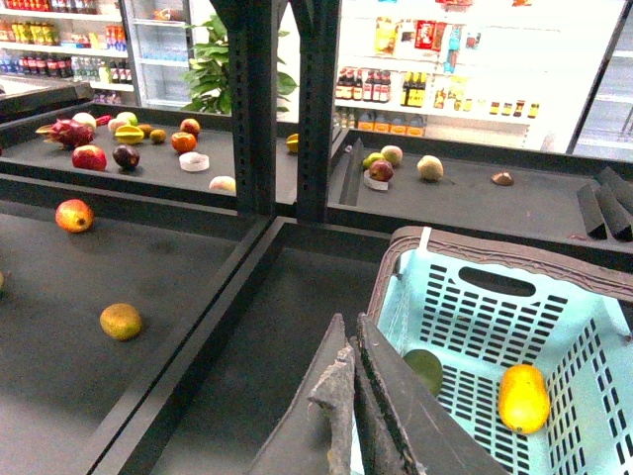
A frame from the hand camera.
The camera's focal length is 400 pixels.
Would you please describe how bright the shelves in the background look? The background shelves look very bright, with some areas close to washed out.
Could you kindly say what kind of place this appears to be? It appears to be a shop or a shop-like space, with produce displays and stocked drink shelves.
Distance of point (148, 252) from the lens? 89.7 centimetres.
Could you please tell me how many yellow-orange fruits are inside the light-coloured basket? There is one yellow-orange fruit inside the basket.
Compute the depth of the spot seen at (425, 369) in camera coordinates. 56.2 centimetres.
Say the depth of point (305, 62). 76.3 centimetres.
